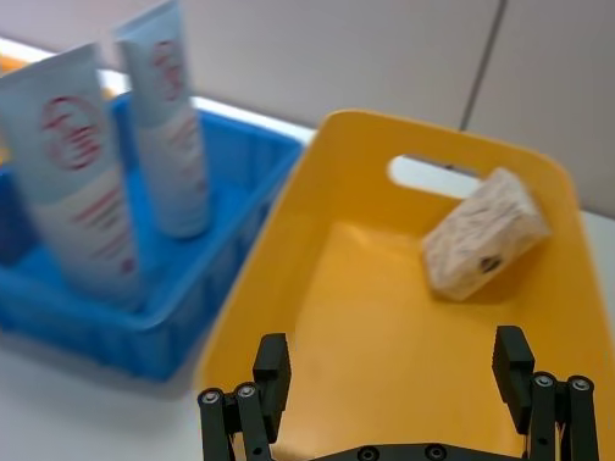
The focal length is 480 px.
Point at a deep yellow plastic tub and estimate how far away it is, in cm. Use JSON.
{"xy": [391, 359], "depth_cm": 36.5}
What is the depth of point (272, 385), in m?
0.161
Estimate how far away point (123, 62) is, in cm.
29.0
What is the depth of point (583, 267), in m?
0.309
